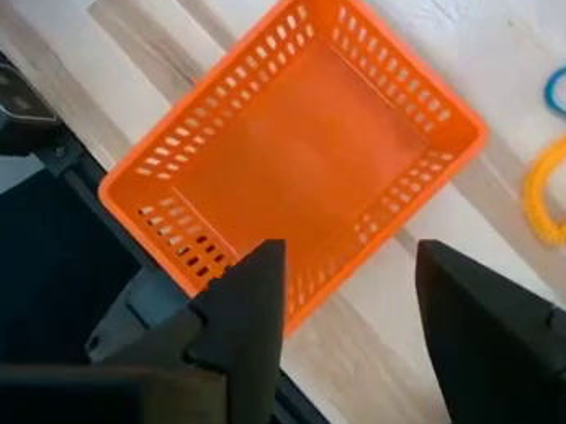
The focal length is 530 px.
[request] Which way across the photo must the orange basket at pixel x=318, y=136 be dragged so that it reaches the yellow coil at pixel x=557, y=233? Answer right or left.
[reply] right
[request] To reach the yellow coil at pixel x=557, y=233, which vertical direction in the picture must the orange basket at pixel x=318, y=136 travel?
[reply] down
